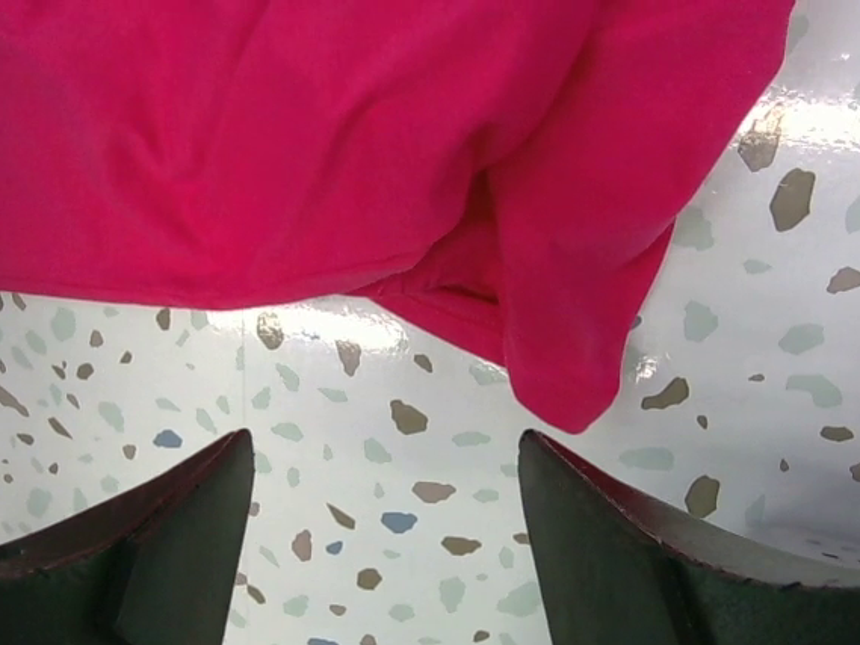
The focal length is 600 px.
**Give the distance from the end effector fingertips to the pink fabric at (188, 207).**
17.9 centimetres

